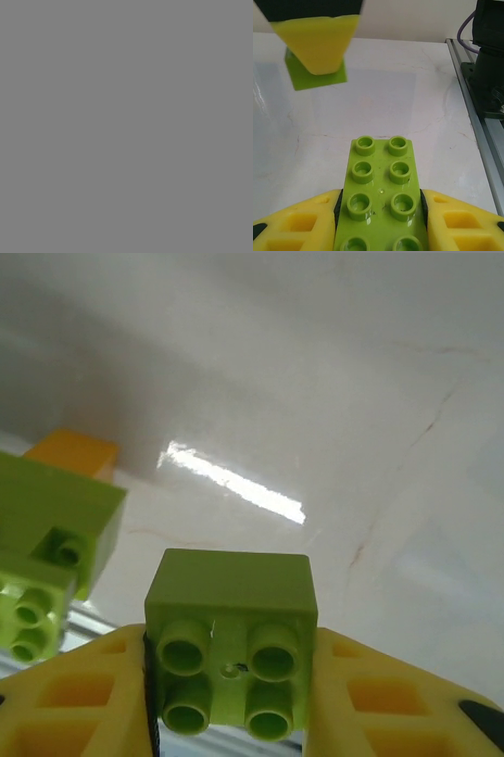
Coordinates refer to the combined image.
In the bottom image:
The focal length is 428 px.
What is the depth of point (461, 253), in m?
0.163
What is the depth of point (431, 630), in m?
0.251
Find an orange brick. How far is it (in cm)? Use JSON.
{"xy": [75, 453], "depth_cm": 19.6}
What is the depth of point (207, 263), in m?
0.172
